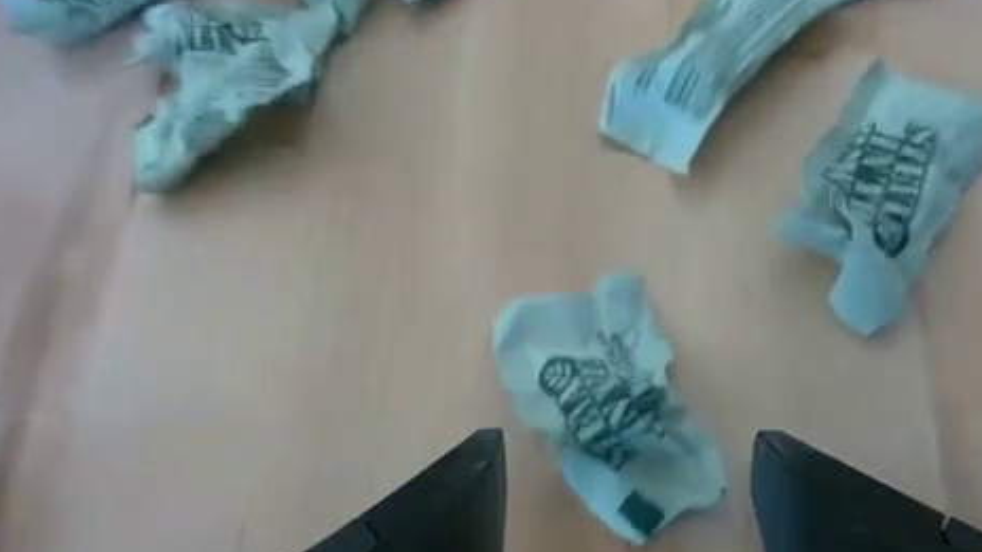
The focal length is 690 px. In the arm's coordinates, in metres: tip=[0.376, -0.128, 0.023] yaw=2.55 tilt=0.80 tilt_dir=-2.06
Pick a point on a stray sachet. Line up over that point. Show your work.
Stray sachet: pixel (578, 343)
Spot straight below the gripper: (634, 474)
Offset right in the picture ≈ -0.010 m
Offset up in the picture ≈ 0.025 m
Picture right, in the arm's axes = (cos(yaw), sin(yaw)) = (cos(2.55), sin(2.55)) = (-0.830, 0.558)
Picture up, in the arm's axes = (-sin(yaw), cos(yaw)) = (-0.558, -0.830)
Move = offset right × picture right + offset up × picture up = -0.010 × (-0.830, 0.558) + 0.025 × (-0.558, -0.830) = (-0.006, -0.026) m
Target = tip + move = (0.376, -0.128) + (-0.006, -0.026) = (0.370, -0.154) m
Length of the move = √((-0.006)² + (-0.026)²) = 0.027 m
Lined up before moving (within 0.02 m)? 0.027 ≥ 0.02, so no
